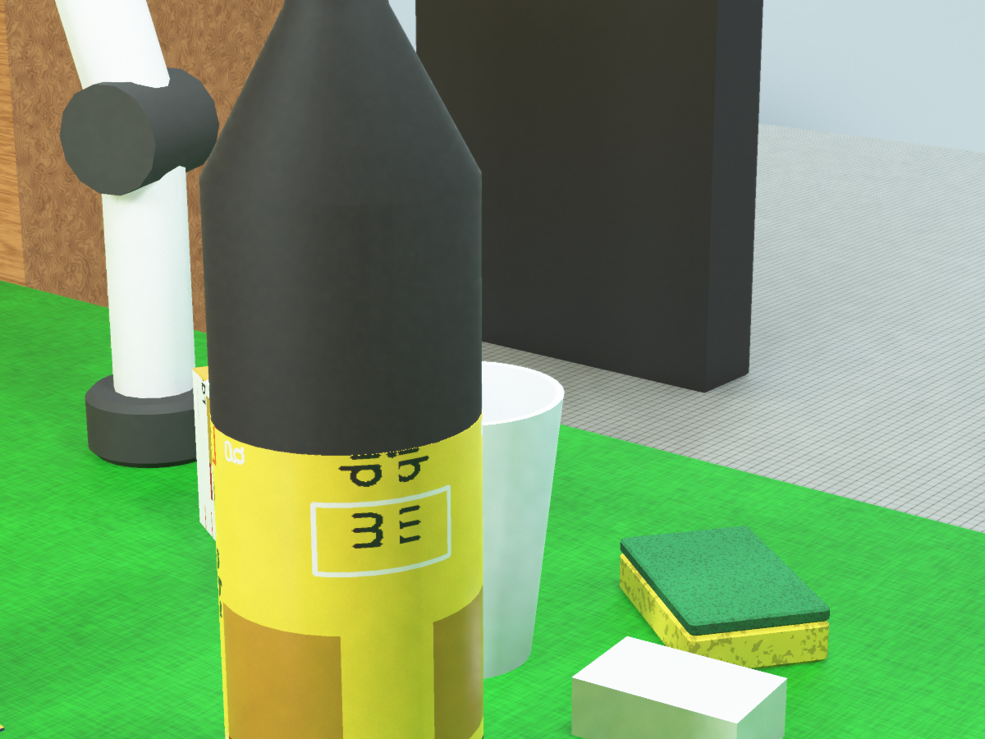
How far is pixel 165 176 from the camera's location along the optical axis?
1003 millimetres

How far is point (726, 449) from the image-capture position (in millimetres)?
3111

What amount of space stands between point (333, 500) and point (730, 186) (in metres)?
2.778

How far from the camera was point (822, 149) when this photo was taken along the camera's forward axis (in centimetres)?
548.3

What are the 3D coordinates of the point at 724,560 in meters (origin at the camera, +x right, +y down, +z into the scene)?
(0.100, 0.083, 0.850)

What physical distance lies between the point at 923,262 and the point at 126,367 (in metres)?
3.424

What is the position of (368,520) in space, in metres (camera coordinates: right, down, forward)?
(-0.038, 0.046, 0.602)

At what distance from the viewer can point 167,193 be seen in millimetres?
1006

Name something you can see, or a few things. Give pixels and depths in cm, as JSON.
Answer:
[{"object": "sponge", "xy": [724, 598], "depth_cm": 81.2}]

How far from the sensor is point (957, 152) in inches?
213.93

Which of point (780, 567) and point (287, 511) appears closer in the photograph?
point (287, 511)

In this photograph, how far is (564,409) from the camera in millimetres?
3304

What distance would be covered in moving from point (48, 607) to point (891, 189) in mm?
4319

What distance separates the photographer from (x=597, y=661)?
75.6 centimetres

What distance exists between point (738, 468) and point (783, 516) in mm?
2079

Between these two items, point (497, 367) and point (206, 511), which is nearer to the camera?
point (497, 367)

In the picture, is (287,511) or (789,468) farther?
(789,468)

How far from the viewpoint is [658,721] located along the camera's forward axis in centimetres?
72.6
